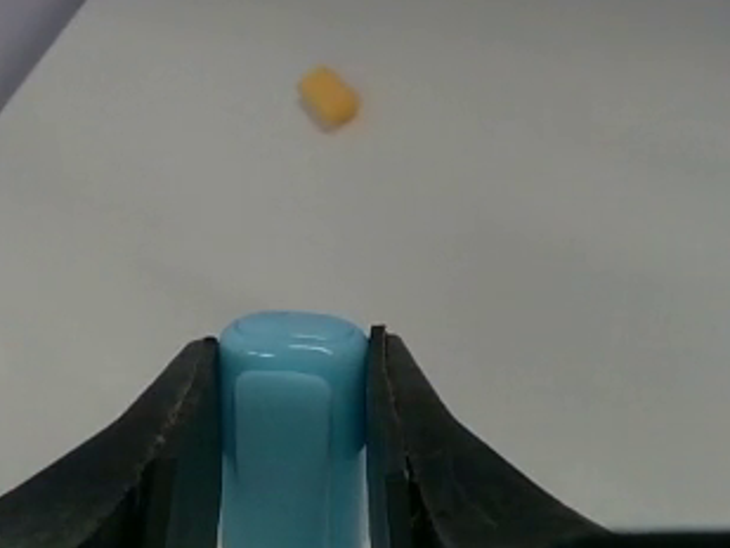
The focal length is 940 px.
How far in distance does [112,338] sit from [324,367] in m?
0.427

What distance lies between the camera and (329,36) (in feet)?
1.955

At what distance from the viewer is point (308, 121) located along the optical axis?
0.567 metres

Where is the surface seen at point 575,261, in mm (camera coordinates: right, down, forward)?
(102, -7, 460)

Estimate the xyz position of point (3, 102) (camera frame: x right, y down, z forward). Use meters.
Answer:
(-0.279, -0.132, 0.705)

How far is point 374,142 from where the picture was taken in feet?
1.772

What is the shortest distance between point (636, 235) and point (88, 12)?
0.458 m

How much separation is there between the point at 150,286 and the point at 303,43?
0.187m

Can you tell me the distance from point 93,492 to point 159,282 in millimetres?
468

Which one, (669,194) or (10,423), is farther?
(10,423)

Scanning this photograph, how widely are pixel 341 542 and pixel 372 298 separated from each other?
0.343 m

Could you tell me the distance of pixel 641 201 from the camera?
1.519ft

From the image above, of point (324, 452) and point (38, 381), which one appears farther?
point (38, 381)

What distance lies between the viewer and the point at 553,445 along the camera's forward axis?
42.0 centimetres

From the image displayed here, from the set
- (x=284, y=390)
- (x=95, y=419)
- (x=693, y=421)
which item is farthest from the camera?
(x=95, y=419)

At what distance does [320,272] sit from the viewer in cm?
51.0

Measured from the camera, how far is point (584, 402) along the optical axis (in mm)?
424

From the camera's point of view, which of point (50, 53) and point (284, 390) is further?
point (50, 53)

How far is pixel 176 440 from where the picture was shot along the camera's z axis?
102mm

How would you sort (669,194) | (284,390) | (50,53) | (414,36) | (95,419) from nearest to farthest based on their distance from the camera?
(284,390), (669,194), (95,419), (414,36), (50,53)

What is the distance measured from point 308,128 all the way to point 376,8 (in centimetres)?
9.7

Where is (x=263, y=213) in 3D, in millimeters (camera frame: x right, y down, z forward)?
(-59, -35, 543)

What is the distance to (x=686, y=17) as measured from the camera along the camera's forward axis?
0.507 metres
